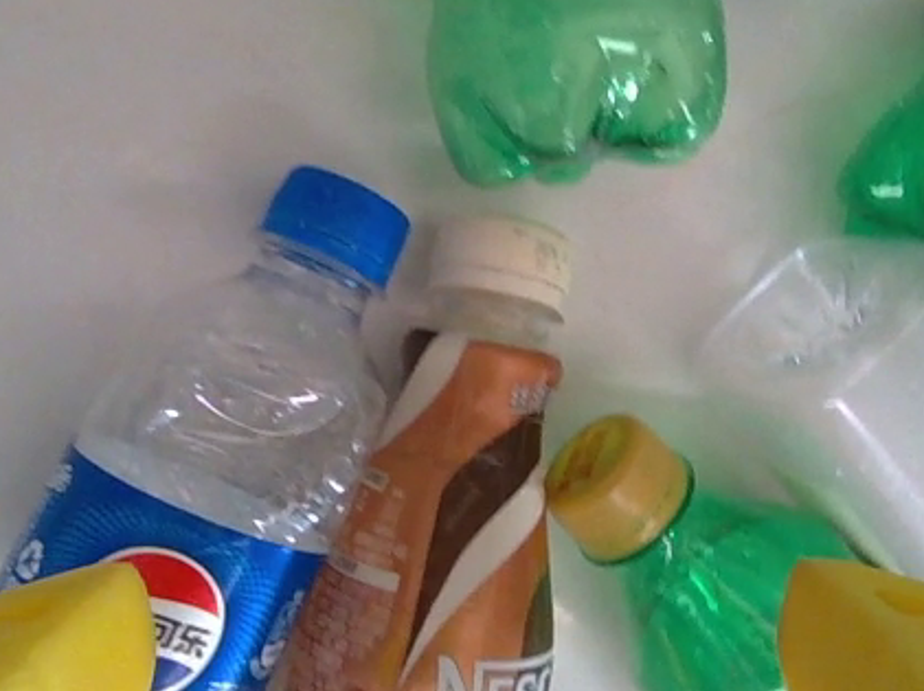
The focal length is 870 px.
**Nudge the white cap at pixel (505, 255) a little rightward in the picture: are the yellow-capped green bottle at pixel (701, 560) and the white cap at pixel (505, 255) then closer together or further apart?**
closer together

**If this camera image were flipped horizontally twice, which side of the white cap at pixel (505, 255) would the yellow-capped green bottle at pixel (701, 560) be on: left or right?**
right

**If you spun the picture half a turn, which of the white cap at pixel (505, 255) or the yellow-capped green bottle at pixel (701, 560) would sit higher in the frame?**
the yellow-capped green bottle

